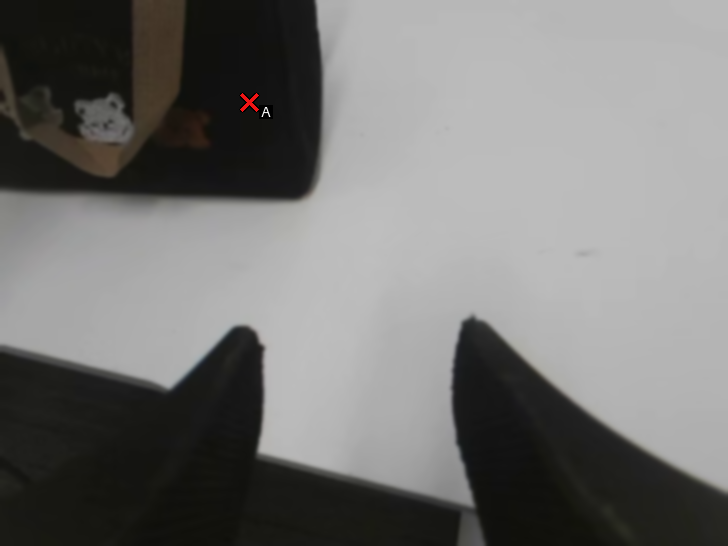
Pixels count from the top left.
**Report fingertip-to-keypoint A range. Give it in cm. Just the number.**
25.4

